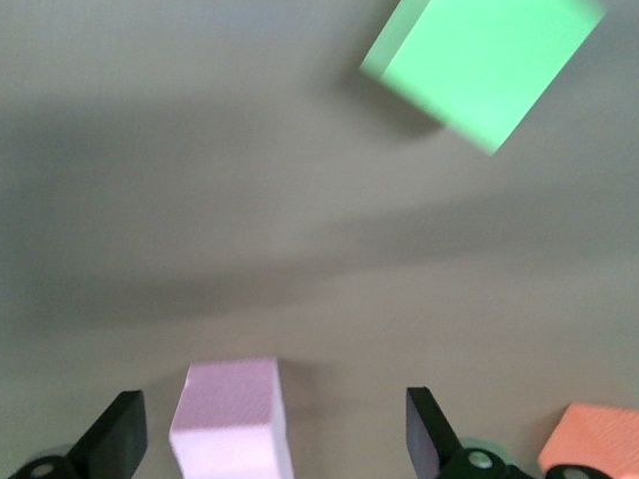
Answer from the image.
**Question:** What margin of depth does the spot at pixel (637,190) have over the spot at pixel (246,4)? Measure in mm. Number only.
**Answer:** 57

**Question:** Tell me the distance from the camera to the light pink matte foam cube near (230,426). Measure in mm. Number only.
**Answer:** 255

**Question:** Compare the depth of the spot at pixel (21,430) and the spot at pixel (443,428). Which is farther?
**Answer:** spot at pixel (21,430)

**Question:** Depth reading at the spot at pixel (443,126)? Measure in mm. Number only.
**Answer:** 241

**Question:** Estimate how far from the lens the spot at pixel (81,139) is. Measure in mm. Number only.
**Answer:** 235

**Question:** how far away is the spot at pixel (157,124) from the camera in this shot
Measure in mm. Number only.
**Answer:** 234

